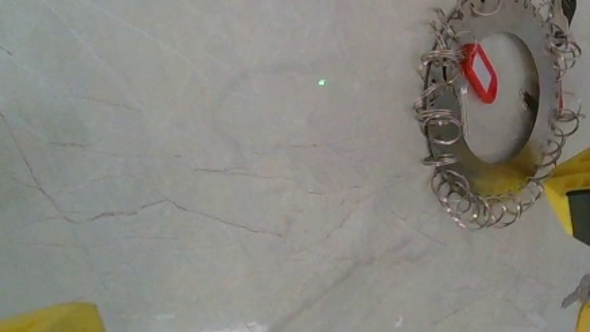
If the silver key at 581,294 were pushed straight toward the red-tagged key at 478,70, which way would it move from the camera's view, right or left?
left
From the camera's own point of view, is the silver key at 581,294 toward its right or left?
right
Reading the image line by line, starting at the top like a page of text, which of the silver key at 581,294 or the red-tagged key at 478,70 comes later?
the silver key
